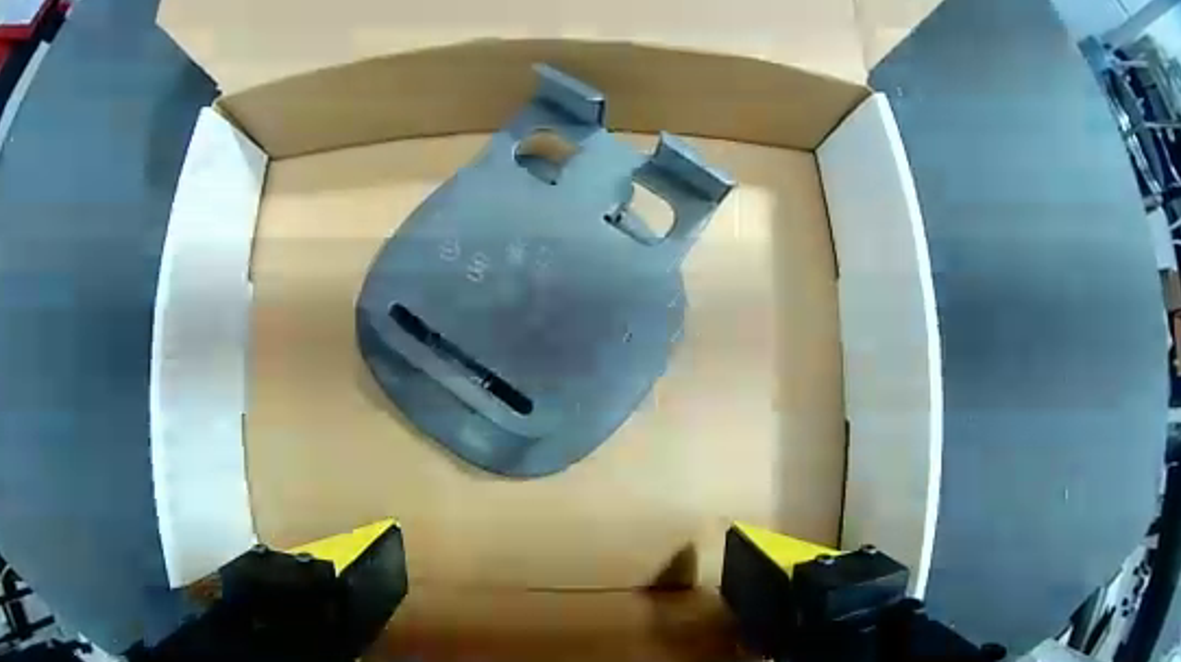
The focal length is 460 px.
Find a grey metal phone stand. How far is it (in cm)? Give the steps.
Location: (521, 321)
Edge pixels: (425, 200), (666, 368)
Size in the image = sqrt((666 - 425)^2 + (368 - 200)^2) = 294 px
Real size ≈ 7.0 cm
Depth = focal length * real size / size in the image = 460 * 7.0 / 294 = 11.0 cm
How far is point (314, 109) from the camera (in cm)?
10.4
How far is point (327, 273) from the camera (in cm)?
12.0
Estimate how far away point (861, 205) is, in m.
0.102
